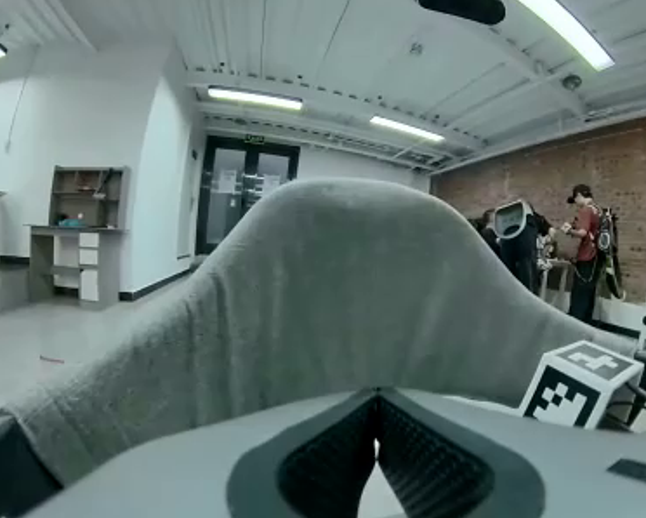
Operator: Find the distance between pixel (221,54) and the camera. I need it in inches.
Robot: 106.6
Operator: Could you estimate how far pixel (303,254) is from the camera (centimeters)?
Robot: 27.2
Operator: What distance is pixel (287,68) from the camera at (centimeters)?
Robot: 296.9
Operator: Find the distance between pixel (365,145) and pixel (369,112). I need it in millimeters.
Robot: 971
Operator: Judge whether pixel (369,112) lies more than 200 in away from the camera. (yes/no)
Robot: No
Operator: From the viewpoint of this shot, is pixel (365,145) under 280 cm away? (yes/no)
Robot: No
